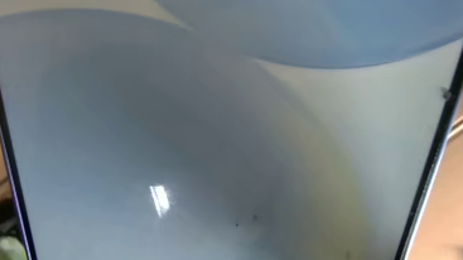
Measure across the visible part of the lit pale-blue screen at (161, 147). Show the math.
Physical size ≈ 7.5 cm
Opposite edges: (4, 147), (443, 147)
Apparent size = 443 - 4 = 439 px
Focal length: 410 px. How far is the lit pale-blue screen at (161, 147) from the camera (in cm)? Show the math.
Distance from the camera = focal length * physical size / apparent size = 410 * 7.5 / 439 = 7.0 cm
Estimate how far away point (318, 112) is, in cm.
6.8
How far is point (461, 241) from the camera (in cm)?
90.7
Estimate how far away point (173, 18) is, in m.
0.06
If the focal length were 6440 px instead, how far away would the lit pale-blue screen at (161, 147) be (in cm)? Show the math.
Distance from the camera = focal length * physical size / apparent size = 6440 * 7.5 / 439 = 110.0 cm
